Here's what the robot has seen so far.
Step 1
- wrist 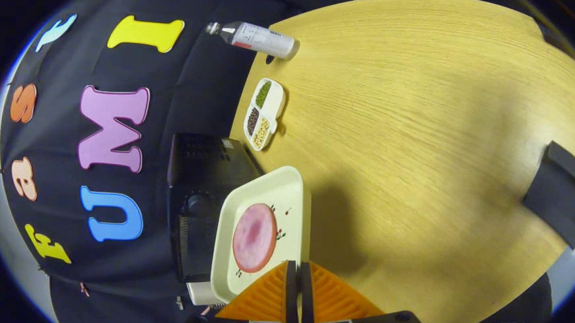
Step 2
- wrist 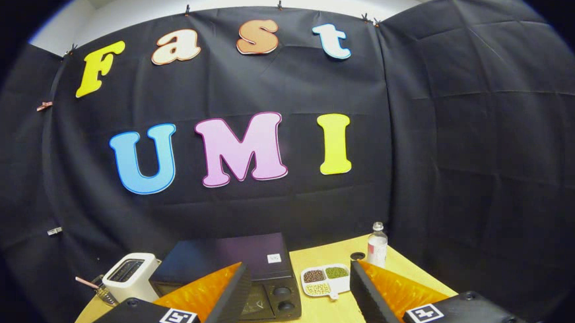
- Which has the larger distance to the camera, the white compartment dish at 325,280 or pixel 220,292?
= white compartment dish at 325,280
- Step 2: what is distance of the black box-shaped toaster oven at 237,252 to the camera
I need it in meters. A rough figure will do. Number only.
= 0.47
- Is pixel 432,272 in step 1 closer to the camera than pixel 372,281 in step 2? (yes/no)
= no
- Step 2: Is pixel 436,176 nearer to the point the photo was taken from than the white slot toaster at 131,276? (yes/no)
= no
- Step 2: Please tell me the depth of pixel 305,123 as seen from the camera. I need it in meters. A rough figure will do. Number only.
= 0.95
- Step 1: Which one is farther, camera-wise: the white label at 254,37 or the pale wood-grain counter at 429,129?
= white label
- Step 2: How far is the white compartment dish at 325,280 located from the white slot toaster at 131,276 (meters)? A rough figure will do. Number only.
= 0.55
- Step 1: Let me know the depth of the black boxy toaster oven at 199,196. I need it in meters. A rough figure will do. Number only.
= 0.30
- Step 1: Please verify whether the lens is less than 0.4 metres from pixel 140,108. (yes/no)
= no
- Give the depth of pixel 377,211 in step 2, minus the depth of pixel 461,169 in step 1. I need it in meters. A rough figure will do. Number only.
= 0.92
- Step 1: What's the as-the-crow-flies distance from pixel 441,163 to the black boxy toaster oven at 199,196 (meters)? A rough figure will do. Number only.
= 0.31
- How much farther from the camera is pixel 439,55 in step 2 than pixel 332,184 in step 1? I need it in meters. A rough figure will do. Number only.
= 0.44
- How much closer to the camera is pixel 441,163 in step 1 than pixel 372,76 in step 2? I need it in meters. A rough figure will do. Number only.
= 0.89
